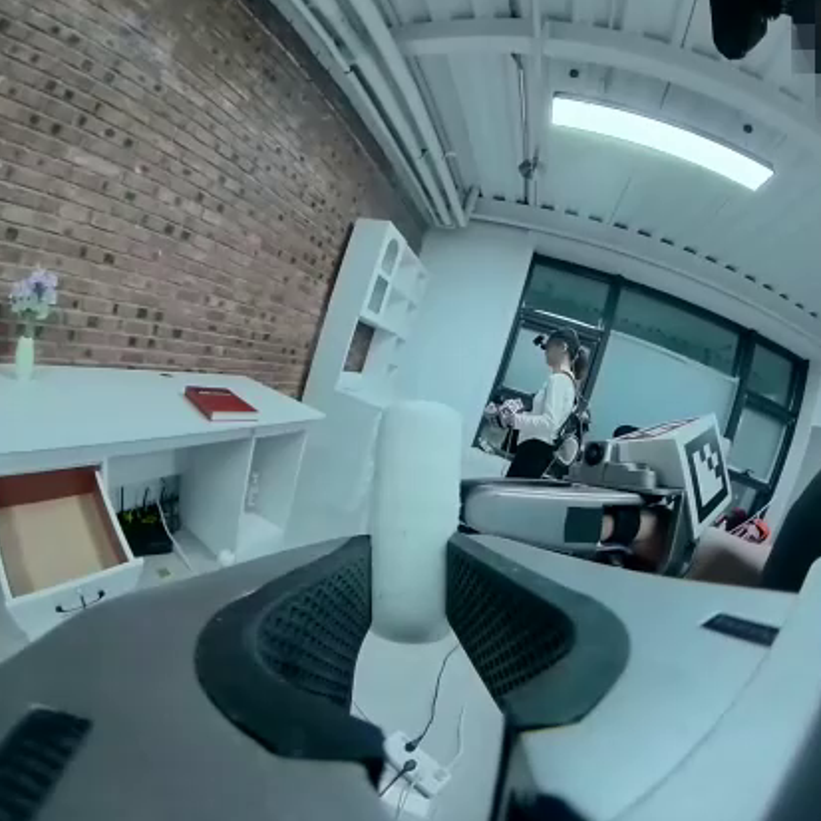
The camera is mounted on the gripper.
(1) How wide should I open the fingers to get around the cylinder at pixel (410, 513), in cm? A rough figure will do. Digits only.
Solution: 3
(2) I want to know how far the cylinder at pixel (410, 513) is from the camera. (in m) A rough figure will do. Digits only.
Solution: 0.10
